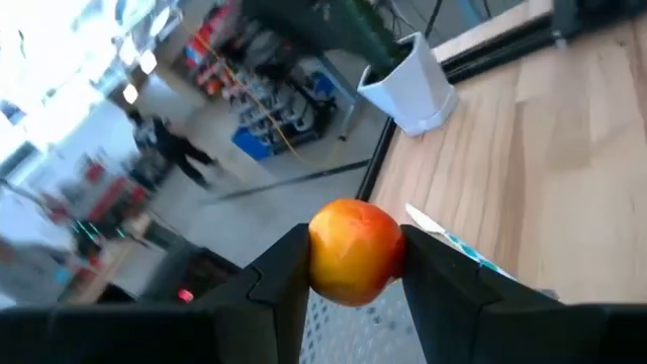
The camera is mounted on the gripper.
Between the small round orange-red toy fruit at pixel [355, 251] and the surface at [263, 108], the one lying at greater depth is the surface at [263, 108].
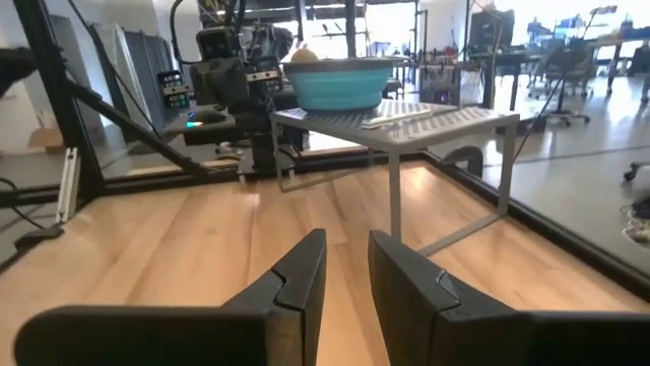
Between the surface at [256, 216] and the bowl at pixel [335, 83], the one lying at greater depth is the surface at [256, 216].
